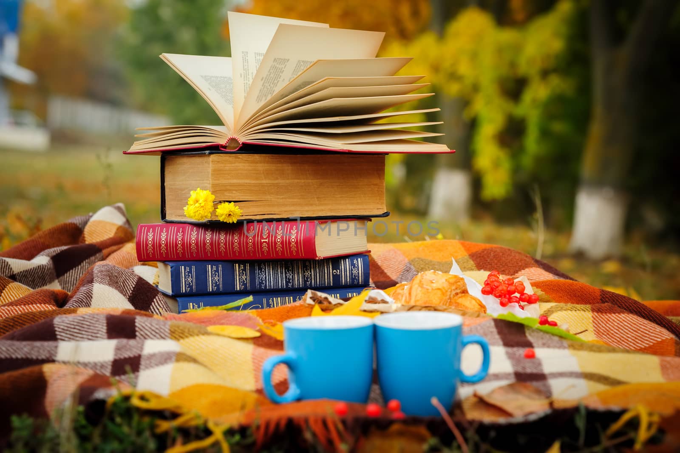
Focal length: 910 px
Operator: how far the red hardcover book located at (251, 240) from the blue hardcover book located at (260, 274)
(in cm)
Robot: Approx. 4.2 centimetres.
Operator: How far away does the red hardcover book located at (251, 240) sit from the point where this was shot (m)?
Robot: Approx. 0.875 metres.
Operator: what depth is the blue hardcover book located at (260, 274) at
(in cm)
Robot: Approx. 89.7 centimetres.
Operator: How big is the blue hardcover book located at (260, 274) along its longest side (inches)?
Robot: Approx. 8.1 inches.
